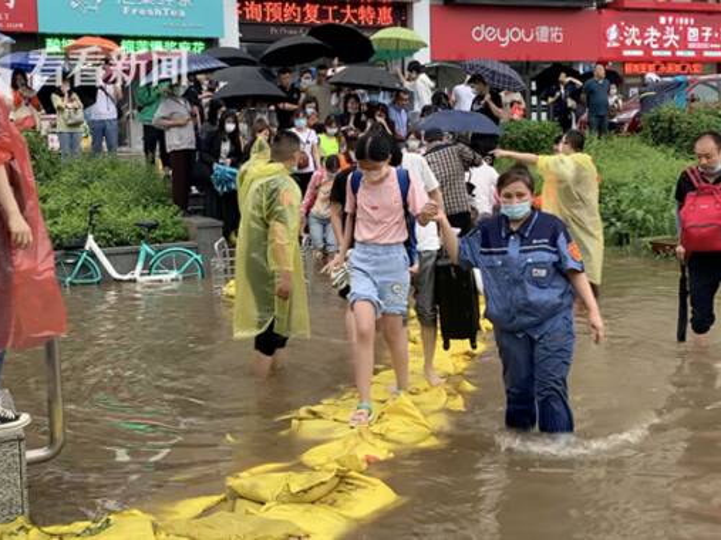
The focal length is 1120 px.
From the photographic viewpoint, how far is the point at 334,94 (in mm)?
17775

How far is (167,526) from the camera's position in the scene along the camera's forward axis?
184 inches

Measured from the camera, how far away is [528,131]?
18751 mm

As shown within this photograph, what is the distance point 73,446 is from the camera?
20.5 ft

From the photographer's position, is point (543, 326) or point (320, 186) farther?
point (320, 186)

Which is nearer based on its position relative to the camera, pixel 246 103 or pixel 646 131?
pixel 246 103

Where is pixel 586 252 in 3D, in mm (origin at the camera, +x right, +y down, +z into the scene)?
(1799, -141, 8877)

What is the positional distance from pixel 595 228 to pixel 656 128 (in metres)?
11.5

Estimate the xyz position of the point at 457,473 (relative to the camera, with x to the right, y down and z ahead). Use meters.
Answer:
(0.48, 1.02, 5.59)

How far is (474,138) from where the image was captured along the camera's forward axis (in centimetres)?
940

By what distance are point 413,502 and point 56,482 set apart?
5.96 feet

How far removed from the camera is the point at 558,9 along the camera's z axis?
31331 millimetres

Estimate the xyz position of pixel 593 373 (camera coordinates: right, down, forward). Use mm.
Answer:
(1606, 710, 7681)

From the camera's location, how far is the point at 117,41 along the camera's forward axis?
80.4ft

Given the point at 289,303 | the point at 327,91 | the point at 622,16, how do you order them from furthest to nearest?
the point at 622,16, the point at 327,91, the point at 289,303

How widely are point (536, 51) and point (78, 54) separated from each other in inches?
609

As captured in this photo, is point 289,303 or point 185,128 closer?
point 289,303

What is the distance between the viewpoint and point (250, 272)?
25.0 feet

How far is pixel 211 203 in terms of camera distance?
14293 mm

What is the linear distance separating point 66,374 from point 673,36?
95.1 feet

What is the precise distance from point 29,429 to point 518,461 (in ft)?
9.55

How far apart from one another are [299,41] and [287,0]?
11.1m

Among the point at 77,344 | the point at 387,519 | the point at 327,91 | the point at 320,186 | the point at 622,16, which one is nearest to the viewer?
the point at 387,519
